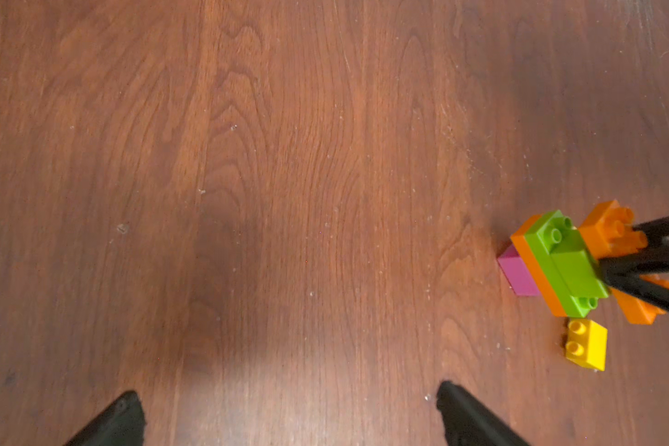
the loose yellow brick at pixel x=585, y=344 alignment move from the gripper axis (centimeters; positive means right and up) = (22.8, -10.0)
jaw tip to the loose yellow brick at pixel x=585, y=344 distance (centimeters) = 27.3
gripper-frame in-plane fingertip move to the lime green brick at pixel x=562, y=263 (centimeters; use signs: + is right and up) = (18.6, -3.3)
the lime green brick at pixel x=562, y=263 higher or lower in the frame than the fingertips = higher
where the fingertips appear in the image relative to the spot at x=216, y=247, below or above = below
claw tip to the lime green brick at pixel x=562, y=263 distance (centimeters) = 22.2
